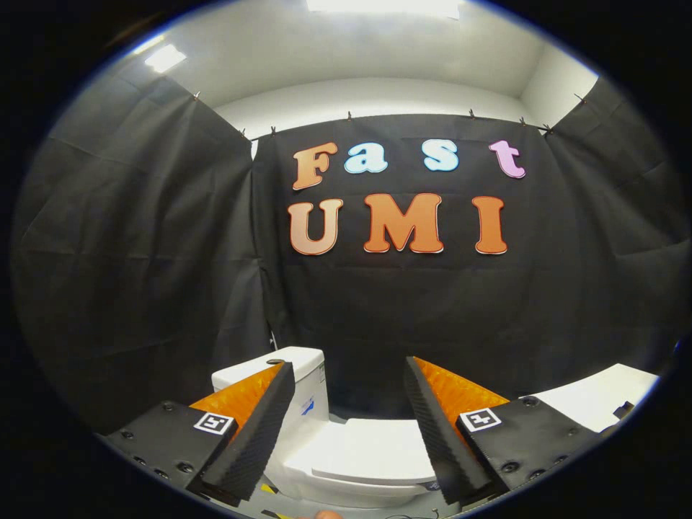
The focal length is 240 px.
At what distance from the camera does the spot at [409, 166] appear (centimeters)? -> 112.2 cm
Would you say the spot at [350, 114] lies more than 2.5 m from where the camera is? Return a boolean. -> false
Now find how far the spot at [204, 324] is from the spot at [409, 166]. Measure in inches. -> 55.8 in
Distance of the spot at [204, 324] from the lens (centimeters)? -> 101.6 cm
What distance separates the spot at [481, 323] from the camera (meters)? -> 0.967 m
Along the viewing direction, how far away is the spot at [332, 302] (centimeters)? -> 119.4 cm
